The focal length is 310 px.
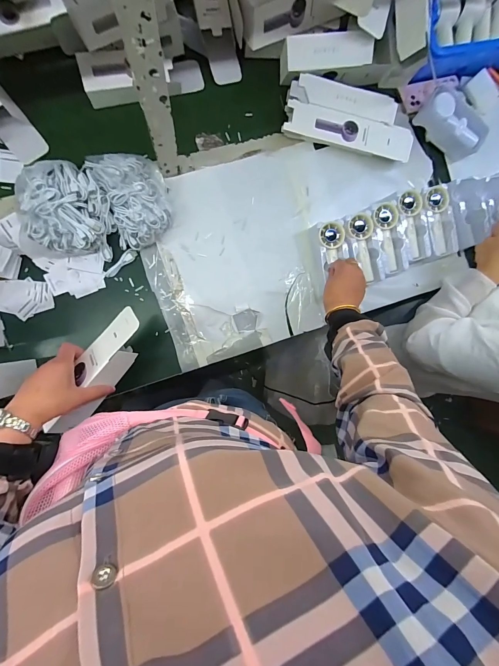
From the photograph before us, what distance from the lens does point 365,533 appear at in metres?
0.172

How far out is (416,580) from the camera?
15.1 cm

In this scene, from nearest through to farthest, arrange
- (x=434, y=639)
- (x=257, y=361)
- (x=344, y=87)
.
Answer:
1. (x=434, y=639)
2. (x=344, y=87)
3. (x=257, y=361)

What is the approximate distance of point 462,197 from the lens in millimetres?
748

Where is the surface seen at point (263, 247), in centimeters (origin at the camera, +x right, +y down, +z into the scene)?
(3.2, -19.0, 68.7)

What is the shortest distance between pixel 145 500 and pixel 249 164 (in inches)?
26.97

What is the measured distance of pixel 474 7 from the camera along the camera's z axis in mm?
723

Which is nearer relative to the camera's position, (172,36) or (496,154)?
(172,36)

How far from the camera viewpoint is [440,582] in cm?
14.9

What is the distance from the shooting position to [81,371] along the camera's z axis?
505 mm

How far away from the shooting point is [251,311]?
26.82 inches

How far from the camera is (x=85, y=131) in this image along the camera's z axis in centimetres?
68.9

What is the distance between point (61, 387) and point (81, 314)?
0.817 feet

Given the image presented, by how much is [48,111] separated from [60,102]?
0.108ft

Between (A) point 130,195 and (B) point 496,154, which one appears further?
(B) point 496,154

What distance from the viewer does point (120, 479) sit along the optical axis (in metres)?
0.219

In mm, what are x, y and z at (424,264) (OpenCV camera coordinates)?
(438, -171, 767)

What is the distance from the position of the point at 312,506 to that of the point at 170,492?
0.297 ft

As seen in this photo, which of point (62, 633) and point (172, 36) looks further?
point (172, 36)

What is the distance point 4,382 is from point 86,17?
0.643 meters

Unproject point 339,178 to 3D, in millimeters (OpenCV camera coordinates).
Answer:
(210, -362, 720)

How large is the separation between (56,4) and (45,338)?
0.636 metres

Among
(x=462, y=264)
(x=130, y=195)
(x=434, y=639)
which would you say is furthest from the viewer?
(x=462, y=264)
